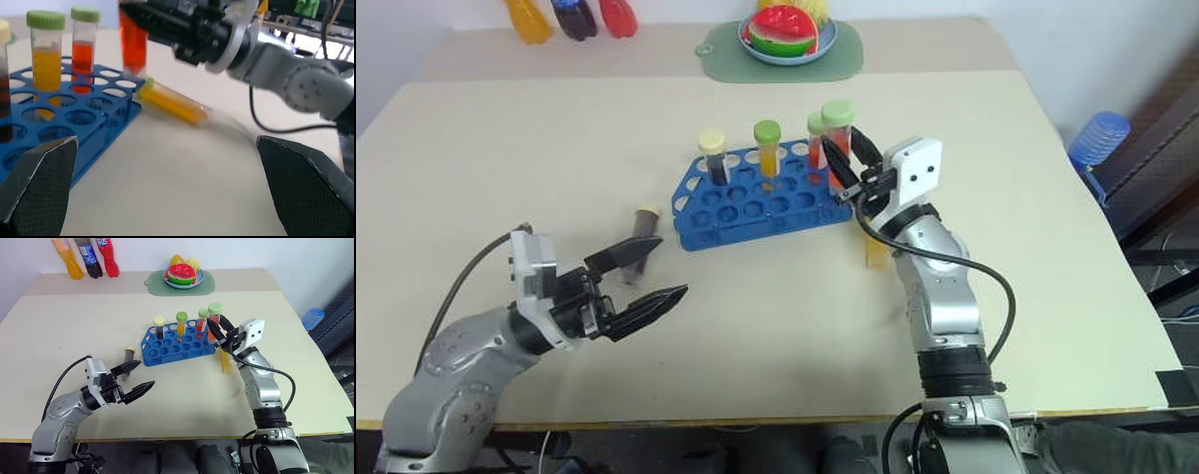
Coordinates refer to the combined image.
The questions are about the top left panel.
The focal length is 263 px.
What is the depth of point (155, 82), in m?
0.396
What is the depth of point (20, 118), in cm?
22.0
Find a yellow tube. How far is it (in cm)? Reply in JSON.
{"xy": [175, 101], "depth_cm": 36.6}
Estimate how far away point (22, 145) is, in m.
0.190
